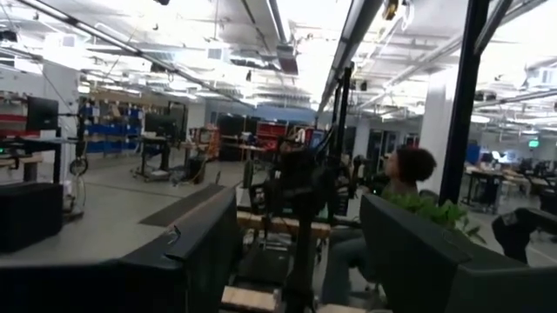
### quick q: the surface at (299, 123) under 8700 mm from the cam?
yes

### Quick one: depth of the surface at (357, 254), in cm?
198.3 cm

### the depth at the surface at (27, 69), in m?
4.500 m

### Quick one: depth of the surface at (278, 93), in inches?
232.9 in

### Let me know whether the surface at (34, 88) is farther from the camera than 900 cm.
no

